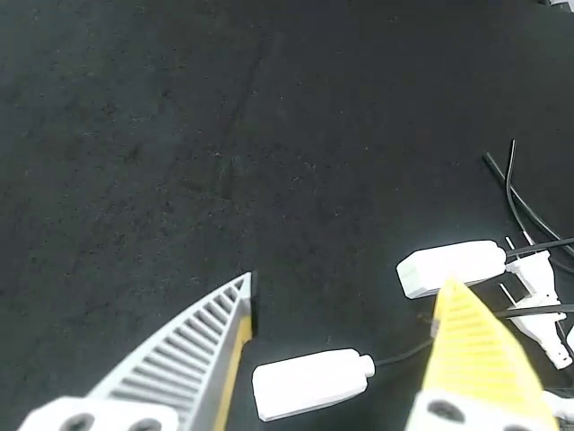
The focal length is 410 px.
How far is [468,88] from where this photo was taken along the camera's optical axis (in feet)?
0.96

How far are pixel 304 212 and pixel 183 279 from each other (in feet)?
0.26

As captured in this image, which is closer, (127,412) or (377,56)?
(127,412)

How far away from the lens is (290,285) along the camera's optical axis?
0.725ft

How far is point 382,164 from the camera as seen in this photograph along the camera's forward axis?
0.847 feet

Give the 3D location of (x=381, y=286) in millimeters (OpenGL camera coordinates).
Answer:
(58, -42, -226)

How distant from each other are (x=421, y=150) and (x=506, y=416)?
0.22 m

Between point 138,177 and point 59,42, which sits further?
point 59,42

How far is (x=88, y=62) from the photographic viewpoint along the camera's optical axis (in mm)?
270

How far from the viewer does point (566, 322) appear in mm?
228

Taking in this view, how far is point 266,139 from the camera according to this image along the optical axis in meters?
0.26

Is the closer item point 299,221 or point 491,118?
point 299,221

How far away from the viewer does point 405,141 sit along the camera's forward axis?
0.877 ft

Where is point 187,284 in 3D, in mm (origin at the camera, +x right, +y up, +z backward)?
(-47, -39, -216)

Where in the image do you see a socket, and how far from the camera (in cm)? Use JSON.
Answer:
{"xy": [313, 383], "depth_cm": 17.3}

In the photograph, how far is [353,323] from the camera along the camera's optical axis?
0.22m

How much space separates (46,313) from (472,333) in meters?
0.19

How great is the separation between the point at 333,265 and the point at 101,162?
147 mm
